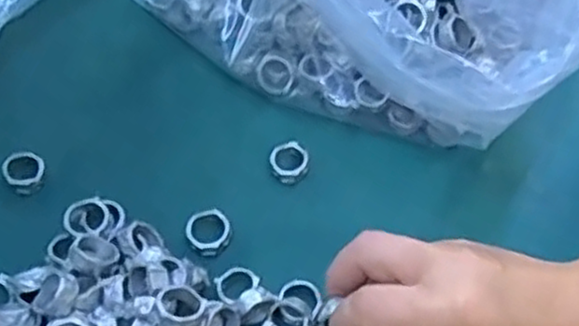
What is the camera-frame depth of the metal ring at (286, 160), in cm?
40.6
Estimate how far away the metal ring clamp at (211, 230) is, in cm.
37.7
